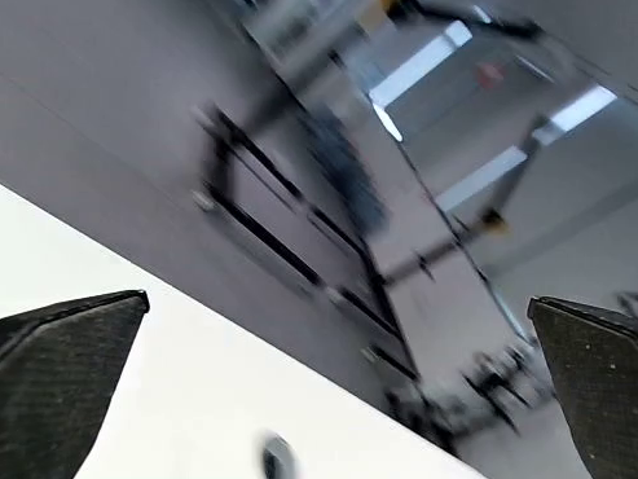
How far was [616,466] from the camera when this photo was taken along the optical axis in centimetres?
6.1

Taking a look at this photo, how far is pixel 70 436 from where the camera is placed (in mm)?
73

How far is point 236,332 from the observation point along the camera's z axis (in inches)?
18.19

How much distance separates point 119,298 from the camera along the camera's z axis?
0.091 meters

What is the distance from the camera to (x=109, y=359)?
8.4 centimetres

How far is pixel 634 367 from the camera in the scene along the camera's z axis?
5.8 cm

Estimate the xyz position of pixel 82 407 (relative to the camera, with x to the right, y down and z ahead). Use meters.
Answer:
(-0.045, 0.032, 0.076)

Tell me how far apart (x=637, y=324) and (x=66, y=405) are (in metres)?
0.101

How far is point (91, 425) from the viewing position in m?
0.079

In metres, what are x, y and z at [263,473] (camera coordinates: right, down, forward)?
(-0.054, 0.227, 0.371)

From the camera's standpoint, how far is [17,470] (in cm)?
6.1

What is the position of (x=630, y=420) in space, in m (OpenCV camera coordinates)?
(0.051, 0.029, 0.058)

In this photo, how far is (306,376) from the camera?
54.0 centimetres
